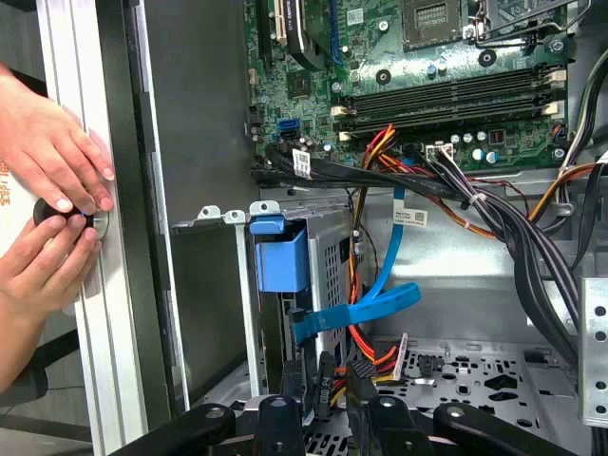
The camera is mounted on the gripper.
From where the picture was taken, pixel (65,288) is about 421 millimeters away.
From the viewpoint, pixel (242,145) is farther than pixel (523,26) by approximately 67 millimeters.
From the lens, pixel (381,107) is about 294 millimeters away.
Measured from the camera, the closer of pixel (234,217) and pixel (288,85) is pixel (234,217).
The distance separating pixel (234,217) and pixel (381,107) is roughly 162 millimeters.
